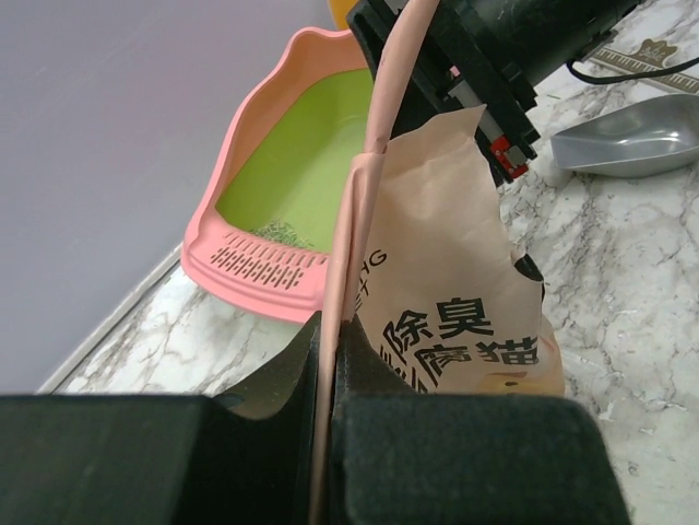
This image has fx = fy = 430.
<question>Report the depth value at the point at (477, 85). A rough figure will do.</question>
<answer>About 169 mm.</answer>
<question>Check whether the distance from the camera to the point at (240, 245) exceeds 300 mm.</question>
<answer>Yes.</answer>
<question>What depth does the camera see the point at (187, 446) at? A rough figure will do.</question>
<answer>About 31 mm.</answer>
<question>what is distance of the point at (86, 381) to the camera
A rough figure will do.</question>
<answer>About 546 mm.</answer>
